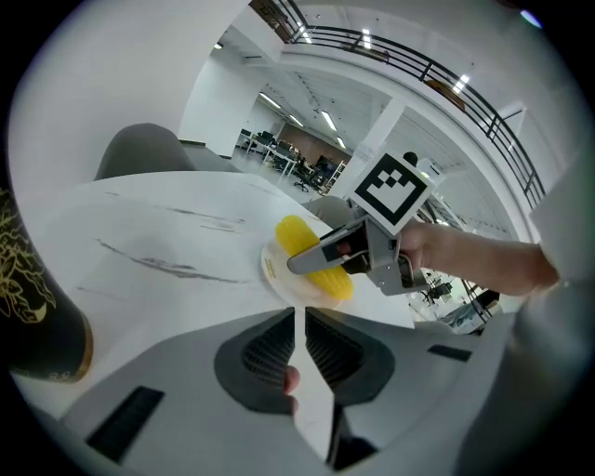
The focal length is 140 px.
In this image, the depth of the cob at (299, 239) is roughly 19.0 centimeters.
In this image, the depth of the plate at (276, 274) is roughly 19.2 centimeters.
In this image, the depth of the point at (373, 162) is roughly 11.1 centimeters.
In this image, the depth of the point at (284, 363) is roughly 8.3 centimeters.
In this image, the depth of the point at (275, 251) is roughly 22.9 centimeters.
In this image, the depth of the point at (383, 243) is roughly 12.6 centimeters.
